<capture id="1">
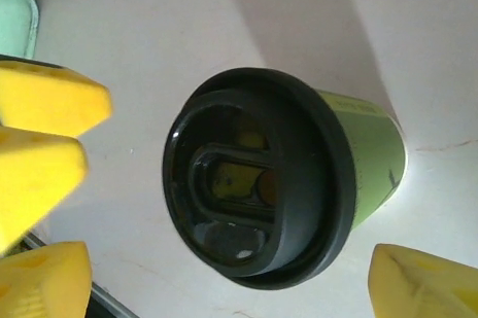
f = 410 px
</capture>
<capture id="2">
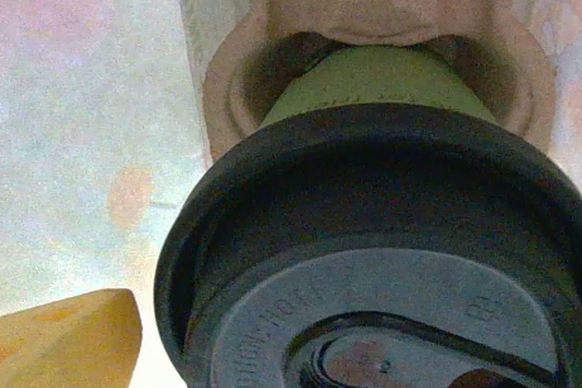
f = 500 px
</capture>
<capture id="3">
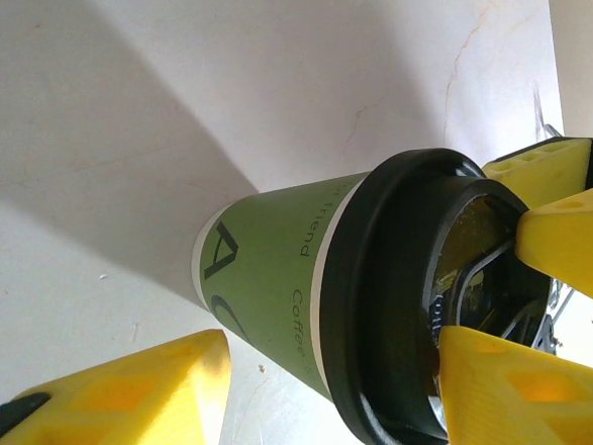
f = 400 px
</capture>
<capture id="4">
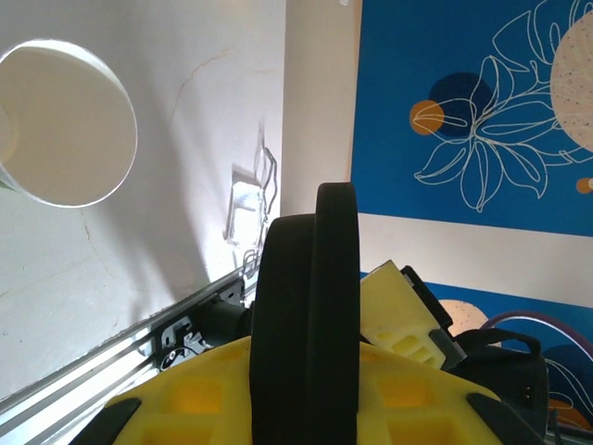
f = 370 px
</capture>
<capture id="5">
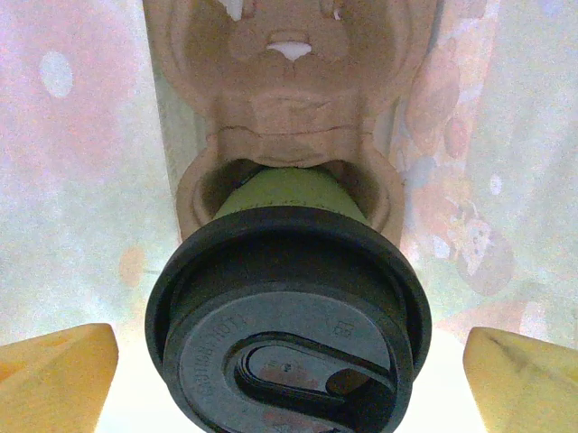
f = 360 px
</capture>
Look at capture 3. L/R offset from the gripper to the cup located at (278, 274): Left: 0.6 inches.
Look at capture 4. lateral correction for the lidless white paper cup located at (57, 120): Left.
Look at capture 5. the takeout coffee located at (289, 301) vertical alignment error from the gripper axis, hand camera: Up: 0.5 inches.
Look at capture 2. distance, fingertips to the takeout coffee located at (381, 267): 1.0 inches.
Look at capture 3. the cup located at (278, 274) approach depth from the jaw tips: 0.9 inches.
